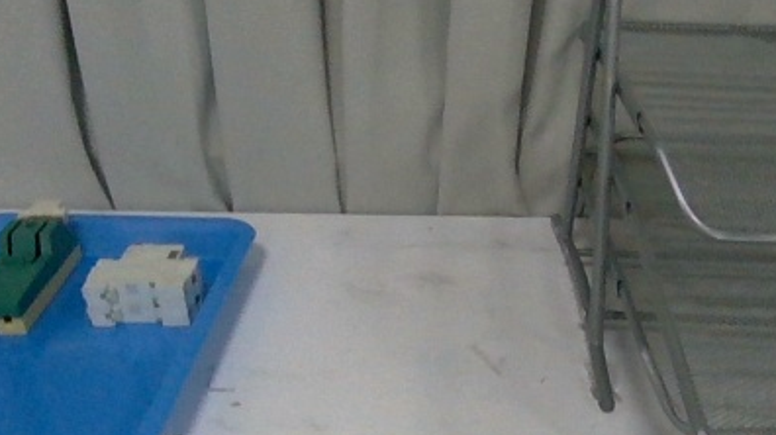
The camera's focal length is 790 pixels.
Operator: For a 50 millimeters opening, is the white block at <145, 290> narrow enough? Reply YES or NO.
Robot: NO
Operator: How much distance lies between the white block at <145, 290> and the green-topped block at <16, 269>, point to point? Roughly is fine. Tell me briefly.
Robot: I get 110 millimeters.
